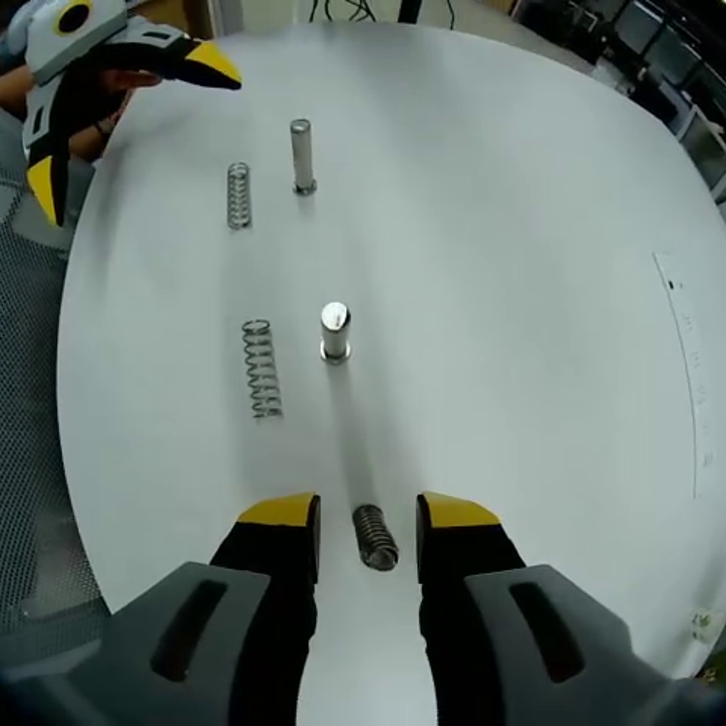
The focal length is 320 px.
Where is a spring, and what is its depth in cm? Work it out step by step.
Pixel: (259, 347)
Edge pixels: (254, 319), (268, 417)
Span in pixels = √((268 − 254)² + (417 − 319)²) = 99 px
Physical span ≈ 5.6 cm
Distance = focal length × physical span / span in pixels = 320 × 5.6 / 99 = 18.1 cm
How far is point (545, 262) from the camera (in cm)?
20.6
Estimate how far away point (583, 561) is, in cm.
16.1
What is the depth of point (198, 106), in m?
0.22
